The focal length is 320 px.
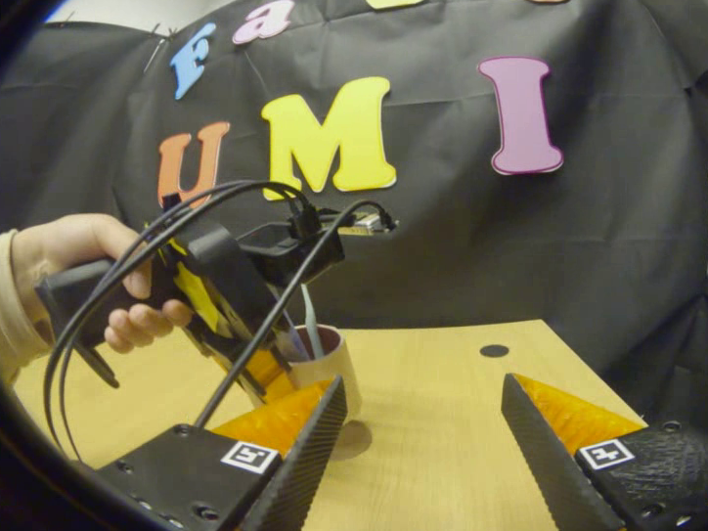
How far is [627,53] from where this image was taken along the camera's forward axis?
0.340m

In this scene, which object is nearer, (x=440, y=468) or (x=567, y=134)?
(x=440, y=468)

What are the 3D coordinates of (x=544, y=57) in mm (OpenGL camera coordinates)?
(397, 539, -449)

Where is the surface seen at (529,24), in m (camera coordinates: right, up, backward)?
(0.381, 0.673, -0.442)

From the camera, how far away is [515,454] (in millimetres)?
266

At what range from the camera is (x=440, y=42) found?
56.2 centimetres

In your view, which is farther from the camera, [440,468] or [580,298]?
[580,298]

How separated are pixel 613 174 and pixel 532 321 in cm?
43.7

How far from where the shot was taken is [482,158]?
57.5 cm

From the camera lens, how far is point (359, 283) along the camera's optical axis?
74.8 cm

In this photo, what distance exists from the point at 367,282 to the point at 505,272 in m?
0.322

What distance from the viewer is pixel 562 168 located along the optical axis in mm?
513

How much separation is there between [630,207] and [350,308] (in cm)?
71.8

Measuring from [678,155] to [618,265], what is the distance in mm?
344

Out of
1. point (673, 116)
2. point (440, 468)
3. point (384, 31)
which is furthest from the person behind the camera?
point (384, 31)

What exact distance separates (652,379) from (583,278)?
434 millimetres

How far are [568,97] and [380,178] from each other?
485mm

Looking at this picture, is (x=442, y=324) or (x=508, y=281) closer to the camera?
(x=508, y=281)

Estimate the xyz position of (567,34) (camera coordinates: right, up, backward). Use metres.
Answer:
(0.462, 0.628, -0.399)

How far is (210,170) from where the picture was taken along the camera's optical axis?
846 mm

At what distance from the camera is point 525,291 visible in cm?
63.0

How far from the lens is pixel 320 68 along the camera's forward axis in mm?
693

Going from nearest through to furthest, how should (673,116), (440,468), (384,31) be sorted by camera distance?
(440,468), (673,116), (384,31)
